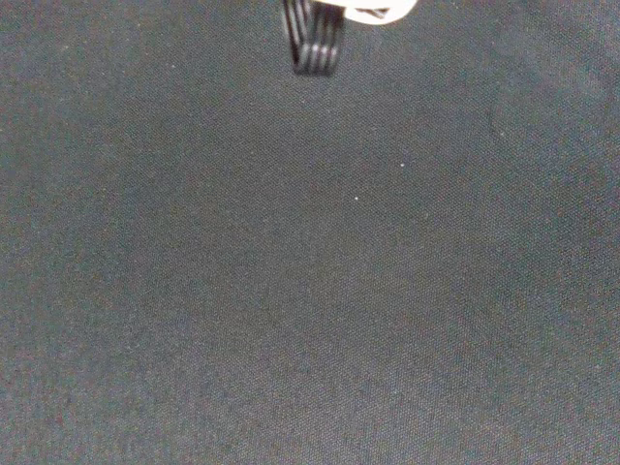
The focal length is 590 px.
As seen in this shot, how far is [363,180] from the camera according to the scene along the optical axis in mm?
194

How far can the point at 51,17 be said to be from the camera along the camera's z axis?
21.4 cm

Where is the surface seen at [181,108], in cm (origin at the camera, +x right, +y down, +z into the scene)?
(-4.5, -4.3, 20.5)

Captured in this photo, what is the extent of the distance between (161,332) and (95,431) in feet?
0.129

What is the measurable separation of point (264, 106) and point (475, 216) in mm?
79

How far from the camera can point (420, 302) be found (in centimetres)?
18.8

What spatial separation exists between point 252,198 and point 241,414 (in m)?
0.071

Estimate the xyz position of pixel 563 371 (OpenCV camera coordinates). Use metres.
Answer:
(0.076, 0.042, 0.181)

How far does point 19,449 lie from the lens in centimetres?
20.2

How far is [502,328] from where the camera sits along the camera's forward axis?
0.184 metres

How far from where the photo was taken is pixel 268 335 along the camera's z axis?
194mm

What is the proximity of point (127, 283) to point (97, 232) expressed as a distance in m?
0.021

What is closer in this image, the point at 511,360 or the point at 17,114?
the point at 511,360

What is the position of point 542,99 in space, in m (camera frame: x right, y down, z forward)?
(0.072, -0.042, 0.189)

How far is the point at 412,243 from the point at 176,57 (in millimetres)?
103

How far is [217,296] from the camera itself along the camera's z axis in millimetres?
197

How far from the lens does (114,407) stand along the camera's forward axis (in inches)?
7.82

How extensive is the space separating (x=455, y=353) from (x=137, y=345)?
104 mm

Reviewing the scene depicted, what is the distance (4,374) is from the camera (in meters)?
0.205
